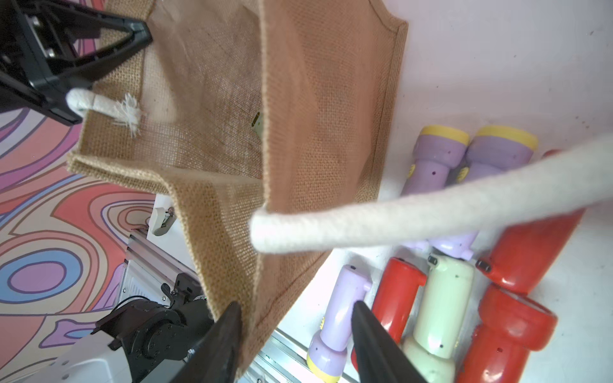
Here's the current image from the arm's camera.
If the robot picked up the lilac flashlight @ column 342, row 305, which horizontal direction would it need to carry it to reach the red flashlight @ column 530, row 248?
Answer: Right.
Say the robot moves its gripper 20 centimetres forward in the direction it's pointing. Would the fingertips end up short of where they'd be level with the lilac flashlight @ column 342, row 305?
Answer: No.
